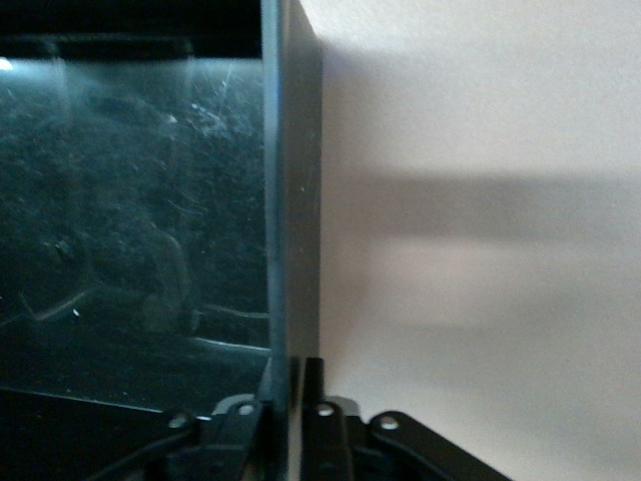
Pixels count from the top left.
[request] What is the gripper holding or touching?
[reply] The gripper's fingers are on either side of the dark bin's upright side edge.
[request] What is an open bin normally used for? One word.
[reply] Storage
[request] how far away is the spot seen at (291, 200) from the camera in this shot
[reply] Around 0.112m
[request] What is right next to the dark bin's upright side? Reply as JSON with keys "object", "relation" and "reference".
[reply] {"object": "pale plain surface", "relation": "to the right of", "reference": "dark bin's upright side"}
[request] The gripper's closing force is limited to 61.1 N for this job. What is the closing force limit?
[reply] The closing force limit is 61.1 N.
